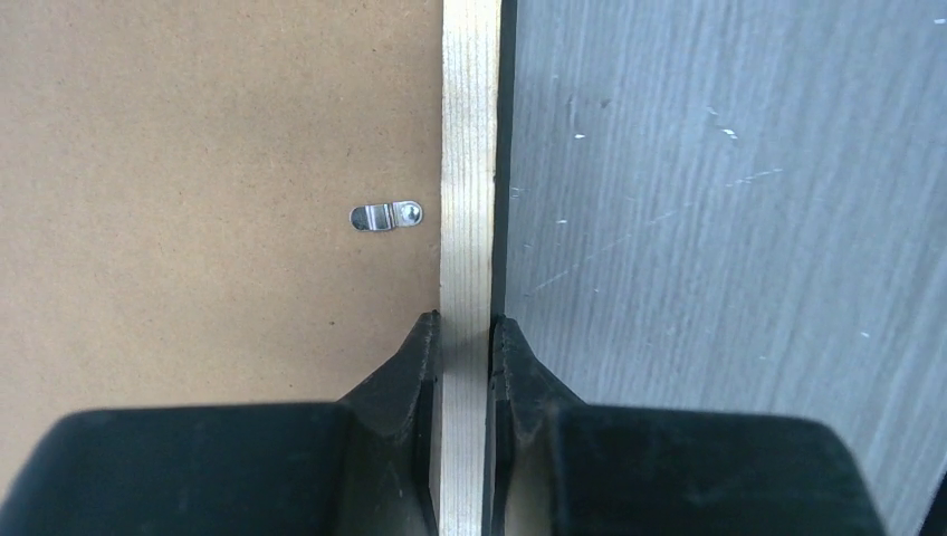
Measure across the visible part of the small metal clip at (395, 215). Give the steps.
Real span ≈ 3.2 cm
Edges: (351, 221), (422, 212)
Span in pixels = √((422 − 351)² + (221 − 212)²) = 72 px
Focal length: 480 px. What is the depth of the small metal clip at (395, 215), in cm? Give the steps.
Distance = focal length × real span ÷ span in pixels = 480 × 3.2 ÷ 72 = 21.3 cm
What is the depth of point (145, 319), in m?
0.238
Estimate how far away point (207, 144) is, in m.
0.210
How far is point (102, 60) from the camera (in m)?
0.207
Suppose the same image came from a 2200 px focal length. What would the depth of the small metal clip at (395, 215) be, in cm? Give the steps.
Distance = focal length × real span ÷ span in pixels = 2200 × 3.2 ÷ 72 = 97.8 cm
